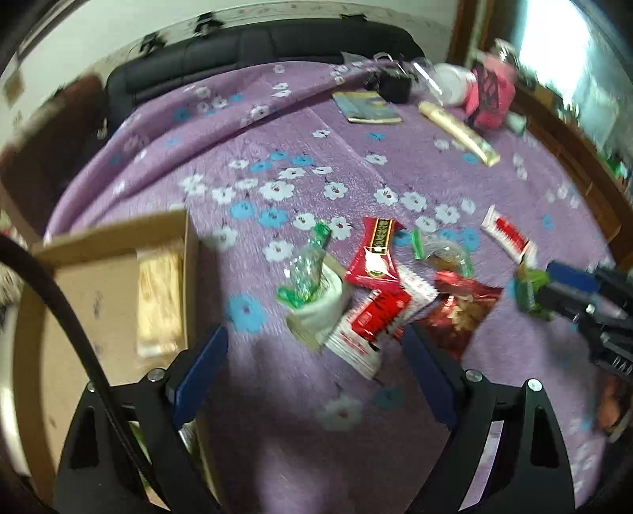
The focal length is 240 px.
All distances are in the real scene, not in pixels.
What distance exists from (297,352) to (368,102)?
0.353m

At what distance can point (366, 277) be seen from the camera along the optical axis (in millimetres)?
148

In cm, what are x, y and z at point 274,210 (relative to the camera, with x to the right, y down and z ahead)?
(-3.1, -4.1, 19.2)

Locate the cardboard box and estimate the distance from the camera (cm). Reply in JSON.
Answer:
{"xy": [119, 245], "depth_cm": 15.3}

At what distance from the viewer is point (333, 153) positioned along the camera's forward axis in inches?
9.33

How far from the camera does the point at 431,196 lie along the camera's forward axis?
0.688 ft

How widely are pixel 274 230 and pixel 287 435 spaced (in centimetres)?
14.3

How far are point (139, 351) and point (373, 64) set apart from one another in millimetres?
539

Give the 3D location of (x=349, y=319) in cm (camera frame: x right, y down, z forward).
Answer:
(2.1, 3.3, 13.5)

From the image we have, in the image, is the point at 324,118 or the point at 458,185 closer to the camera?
the point at 458,185

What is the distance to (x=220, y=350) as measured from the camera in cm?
10.0

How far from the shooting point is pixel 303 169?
8.65 inches

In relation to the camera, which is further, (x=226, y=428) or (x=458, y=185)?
(x=458, y=185)

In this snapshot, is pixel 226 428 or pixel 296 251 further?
pixel 296 251

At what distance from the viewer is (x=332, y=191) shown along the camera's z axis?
8.01 inches

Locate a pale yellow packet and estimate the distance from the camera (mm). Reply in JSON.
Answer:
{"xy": [158, 293], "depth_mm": 141}

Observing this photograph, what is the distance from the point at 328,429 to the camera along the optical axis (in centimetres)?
11.5

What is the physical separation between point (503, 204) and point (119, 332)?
386 mm

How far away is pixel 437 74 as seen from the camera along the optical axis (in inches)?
12.01
